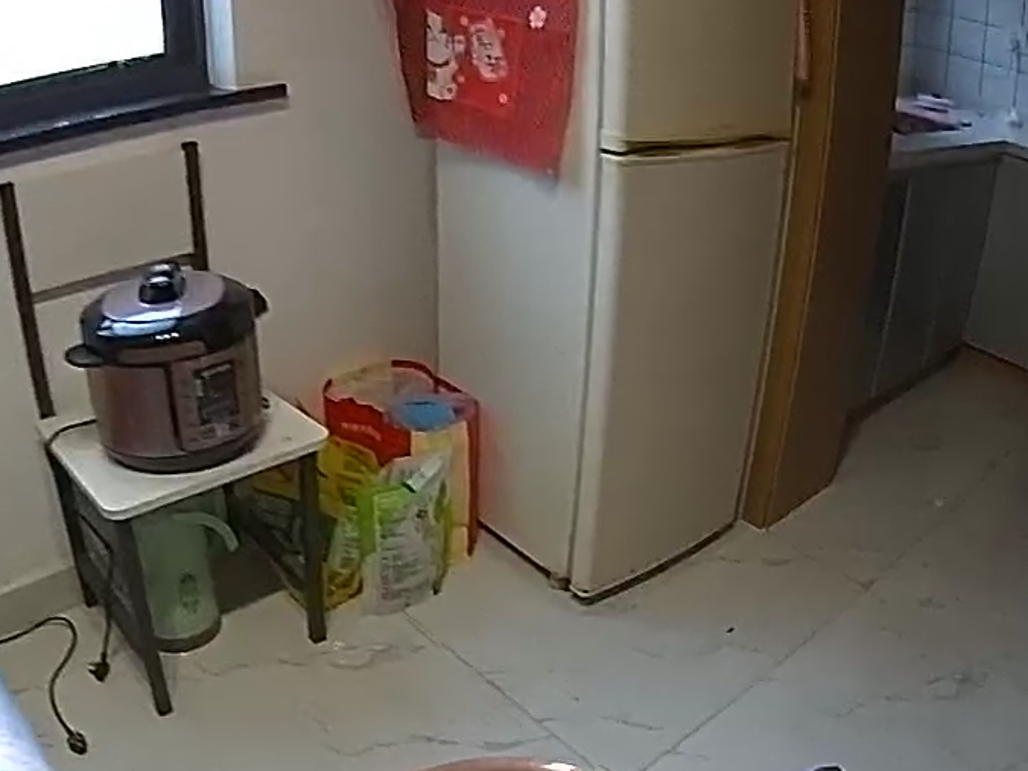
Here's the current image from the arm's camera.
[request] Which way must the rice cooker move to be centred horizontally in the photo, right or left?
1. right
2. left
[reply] 1. right
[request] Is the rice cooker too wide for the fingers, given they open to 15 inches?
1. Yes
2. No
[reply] 2. No
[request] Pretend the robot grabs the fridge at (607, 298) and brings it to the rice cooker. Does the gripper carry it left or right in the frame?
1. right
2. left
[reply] 2. left
